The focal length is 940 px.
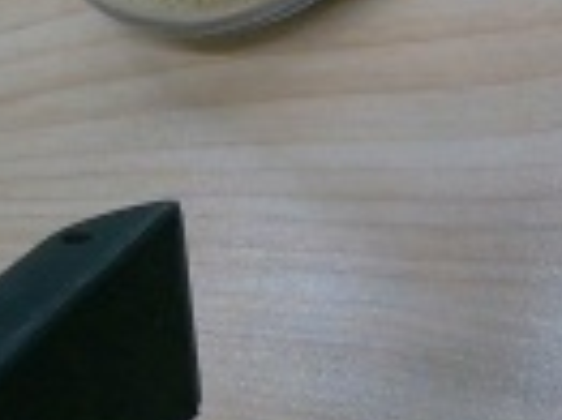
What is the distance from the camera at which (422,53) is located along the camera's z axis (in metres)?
0.155

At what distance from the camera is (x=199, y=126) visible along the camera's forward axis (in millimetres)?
169

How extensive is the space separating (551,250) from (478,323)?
0.014 m

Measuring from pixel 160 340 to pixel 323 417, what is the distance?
42mm

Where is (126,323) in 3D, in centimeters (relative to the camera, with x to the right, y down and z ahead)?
(-1.2, 1.0, 8.6)

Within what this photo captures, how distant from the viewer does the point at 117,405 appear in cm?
8.4

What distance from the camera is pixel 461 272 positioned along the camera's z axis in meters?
0.130

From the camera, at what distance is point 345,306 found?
0.444ft

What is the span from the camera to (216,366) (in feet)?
0.459

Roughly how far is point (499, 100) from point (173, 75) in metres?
0.064

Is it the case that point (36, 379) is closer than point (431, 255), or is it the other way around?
point (36, 379)

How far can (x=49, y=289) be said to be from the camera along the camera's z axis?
0.258ft

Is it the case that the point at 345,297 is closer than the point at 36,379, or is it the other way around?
the point at 36,379

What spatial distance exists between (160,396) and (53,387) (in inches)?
0.73

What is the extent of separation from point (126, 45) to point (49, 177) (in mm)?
30

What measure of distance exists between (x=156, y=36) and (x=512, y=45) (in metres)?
0.072

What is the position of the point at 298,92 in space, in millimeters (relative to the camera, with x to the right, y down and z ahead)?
(3, -20, 163)

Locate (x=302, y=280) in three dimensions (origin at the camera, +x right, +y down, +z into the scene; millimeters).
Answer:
(4, 10, 141)

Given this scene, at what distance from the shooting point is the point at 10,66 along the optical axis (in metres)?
0.201

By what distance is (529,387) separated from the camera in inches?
4.56
